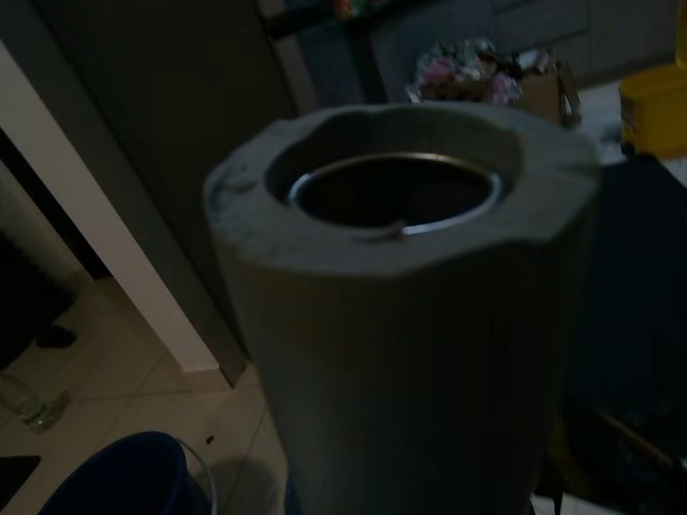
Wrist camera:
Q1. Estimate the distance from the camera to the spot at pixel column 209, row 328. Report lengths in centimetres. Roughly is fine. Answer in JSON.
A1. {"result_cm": 107}

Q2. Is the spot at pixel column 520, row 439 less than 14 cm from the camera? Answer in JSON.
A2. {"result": true}

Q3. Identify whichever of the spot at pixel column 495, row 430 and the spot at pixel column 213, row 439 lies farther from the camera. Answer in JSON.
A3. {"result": "spot at pixel column 213, row 439"}

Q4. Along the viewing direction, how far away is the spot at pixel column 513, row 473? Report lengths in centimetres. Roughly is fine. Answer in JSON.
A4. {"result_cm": 8}

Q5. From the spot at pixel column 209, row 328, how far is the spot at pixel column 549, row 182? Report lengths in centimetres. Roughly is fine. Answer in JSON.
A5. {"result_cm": 109}

